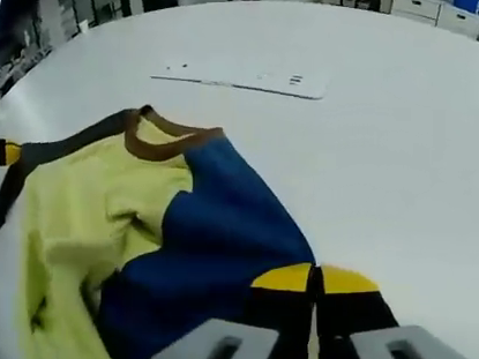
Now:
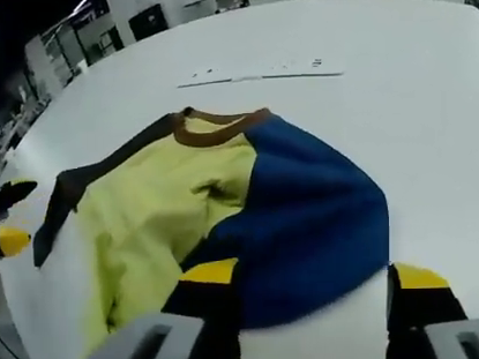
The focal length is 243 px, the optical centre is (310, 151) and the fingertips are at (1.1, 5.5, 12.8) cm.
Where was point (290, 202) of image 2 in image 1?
[204, 257]
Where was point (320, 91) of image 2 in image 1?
[289, 114]
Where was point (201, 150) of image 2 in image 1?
[143, 162]
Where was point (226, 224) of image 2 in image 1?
[139, 263]
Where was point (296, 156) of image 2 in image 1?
[227, 198]
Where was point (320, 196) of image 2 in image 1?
[238, 254]
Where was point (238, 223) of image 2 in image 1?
[149, 265]
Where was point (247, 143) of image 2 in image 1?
[186, 167]
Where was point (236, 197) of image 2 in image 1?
[153, 235]
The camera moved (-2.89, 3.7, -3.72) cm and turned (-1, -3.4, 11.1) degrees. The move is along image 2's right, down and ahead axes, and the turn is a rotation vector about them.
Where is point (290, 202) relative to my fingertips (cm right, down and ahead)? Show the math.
Same point in image 1: (204, 257)
Lens distortion: too large to triangulate
Estimated depth ~ 17.0 cm
Right of the camera = (x - centre x) * depth / focal length = (290 - 310) * 17.0 / 243 = -1.4 cm
Down from the camera = (y - centre y) * depth / focal length = (202 - 151) * 17.0 / 243 = 3.6 cm
Offset = (right, down, depth) - fingertips = (-1.4, 3.6, 17.0) - (1.1, 5.5, 12.8) = (-2.5, -1.9, 4.2) cm
Would closing now pinch that exact spot? no
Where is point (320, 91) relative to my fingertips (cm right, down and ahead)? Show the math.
Same point in image 1: (289, 114)
Lens distortion: small
Corrected for the turn = (289, 114) rotated by (1, 3.4, -11.1) degrees = (296, 113)
Disparity in x = 296 - 320 = -24 px
Pixels from centre = 296 - 310 = -14 px
Depth = (focal length * move right - pixels from centre * move ahead) / disparity = (243 * (-2.89) - (-14) * (-3.72)) / (-24) = (-702.27 - 52.08) / (-24) = -754.35 / (-24) = 31.4 cm
Right of the camera = (x - centre x) * depth / focal length = (320 - 310) * 31.4 / 243 = 1.3 cm
Down from the camera = (y - centre y) * depth / focal length = (91 - 151) * 31.4 / 243 = -7.8 cm
Offset = (right, down, depth) - fingertips = (1.3, -7.8, 31.4) - (1.1, 5.5, 12.8) = (0.2, -13.3, 18.6) cm
Would closing now pinch that exact spot? no
